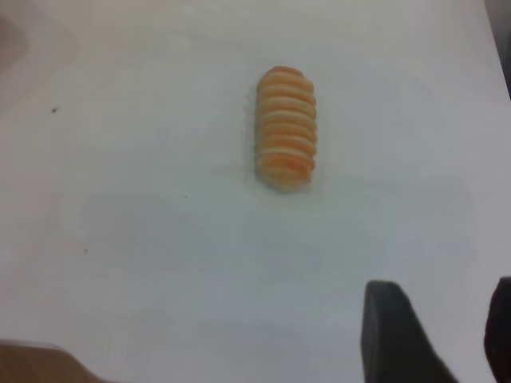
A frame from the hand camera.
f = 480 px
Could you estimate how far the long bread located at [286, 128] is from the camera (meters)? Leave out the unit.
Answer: 0.479
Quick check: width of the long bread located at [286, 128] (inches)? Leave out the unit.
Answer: 2.5
